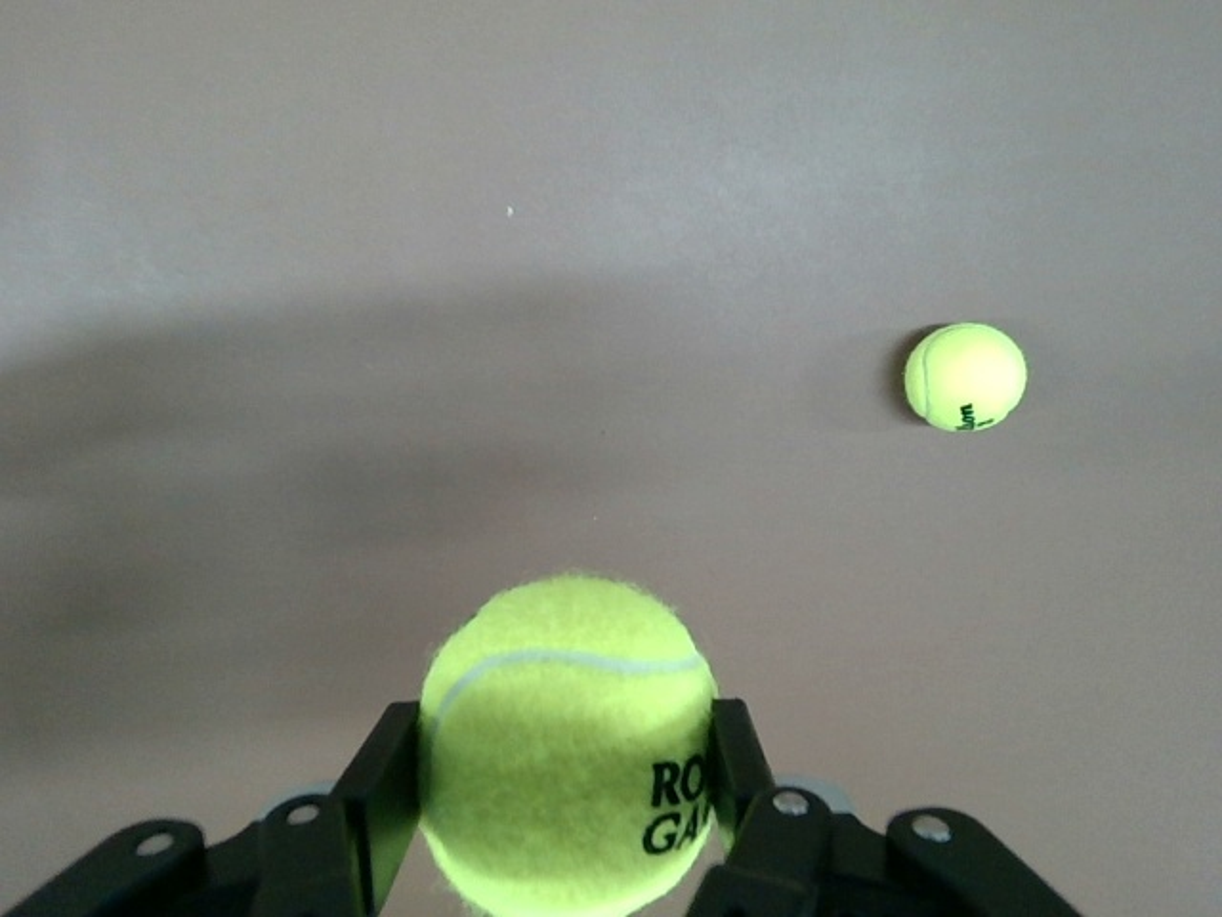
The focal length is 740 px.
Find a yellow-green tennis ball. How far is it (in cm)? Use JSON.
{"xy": [566, 705], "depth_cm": 13.0}
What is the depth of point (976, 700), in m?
0.554
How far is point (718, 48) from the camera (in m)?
0.438
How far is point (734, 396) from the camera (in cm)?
49.3
